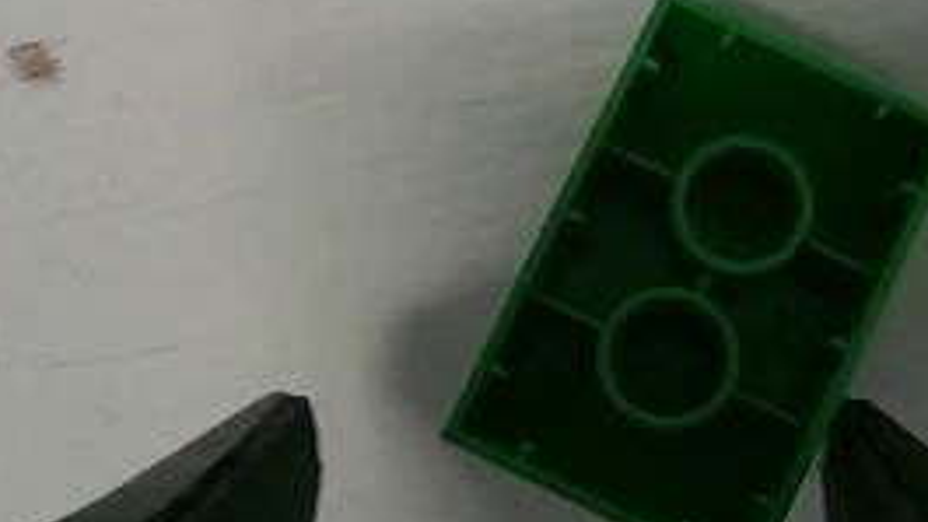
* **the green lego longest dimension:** 47 mm
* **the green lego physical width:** 31 mm
